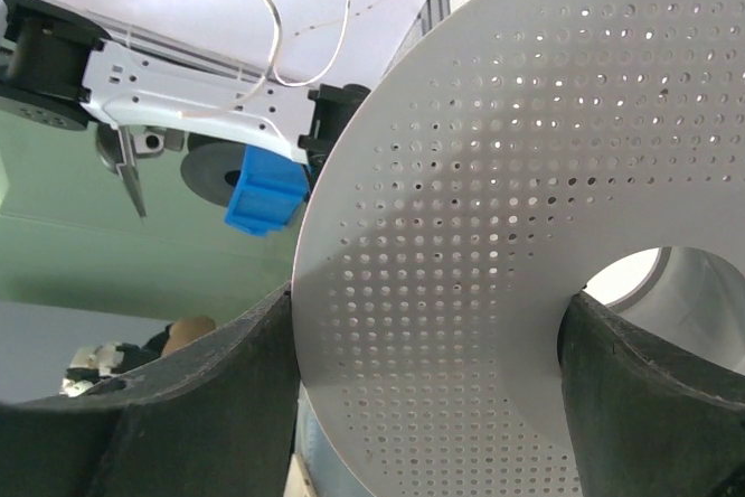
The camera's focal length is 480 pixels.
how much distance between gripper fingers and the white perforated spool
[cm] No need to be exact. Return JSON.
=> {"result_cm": 8}
